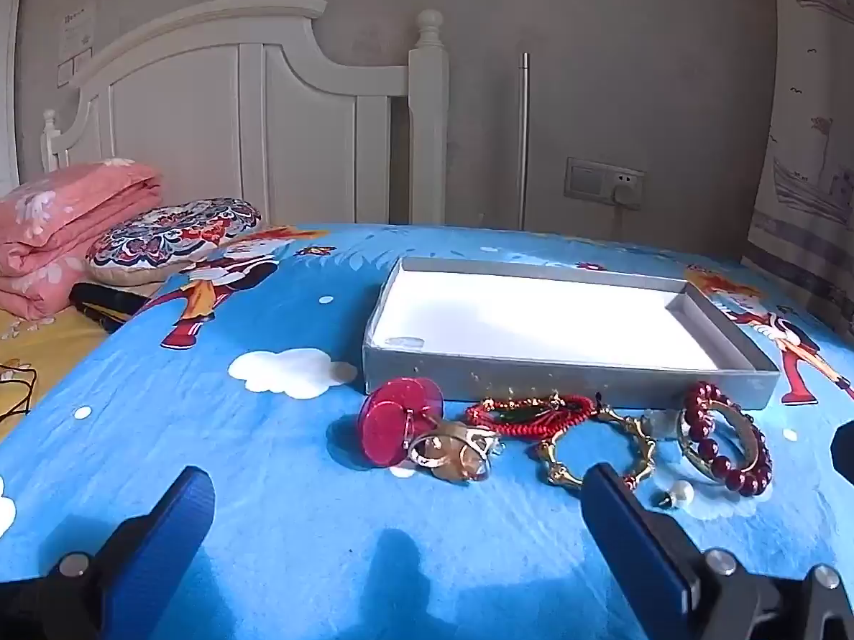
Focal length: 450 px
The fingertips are 7 centimetres off the table.
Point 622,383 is 2 centimetres above the table.
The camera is 16 centimetres above the table.
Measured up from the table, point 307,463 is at 0 centimetres.
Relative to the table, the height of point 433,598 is 0 centimetres.
